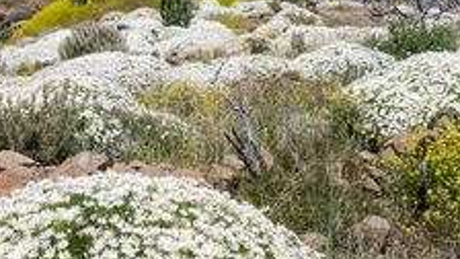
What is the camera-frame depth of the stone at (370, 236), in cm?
468.8
